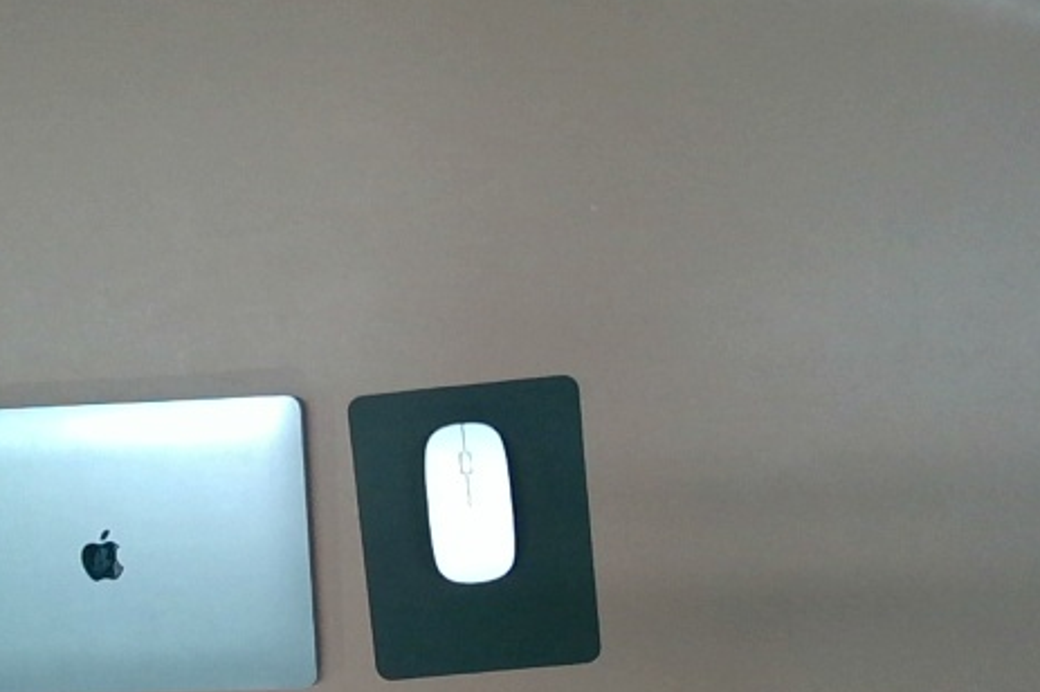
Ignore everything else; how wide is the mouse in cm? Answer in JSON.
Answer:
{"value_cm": 6.0}
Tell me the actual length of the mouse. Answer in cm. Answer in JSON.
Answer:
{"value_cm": 11.4}
